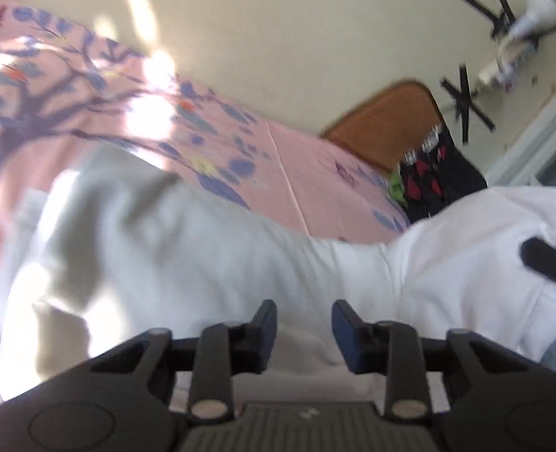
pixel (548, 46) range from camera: 0.519 m
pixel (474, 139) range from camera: 0.683 m
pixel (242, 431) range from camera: 0.054 m
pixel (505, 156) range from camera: 0.729 m
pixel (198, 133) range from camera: 0.364 m
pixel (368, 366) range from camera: 0.094 m
